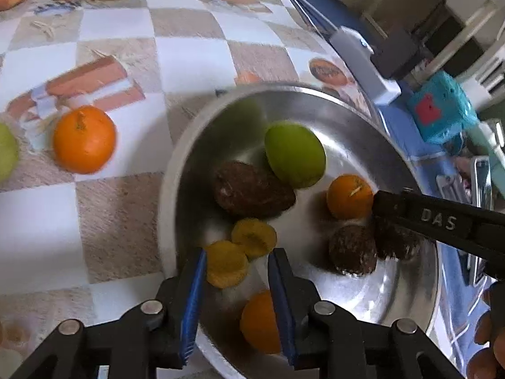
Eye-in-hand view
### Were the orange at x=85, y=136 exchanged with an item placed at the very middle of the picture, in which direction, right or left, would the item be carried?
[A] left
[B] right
A

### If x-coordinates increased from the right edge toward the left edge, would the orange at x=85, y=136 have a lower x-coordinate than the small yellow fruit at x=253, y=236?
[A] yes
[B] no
B

